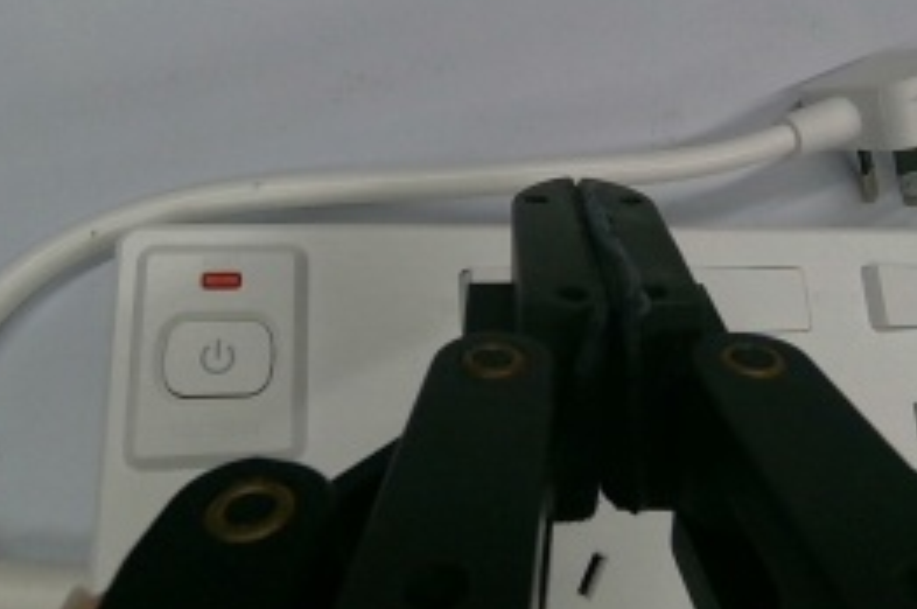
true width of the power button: 1.8cm.
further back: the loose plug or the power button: The loose plug.
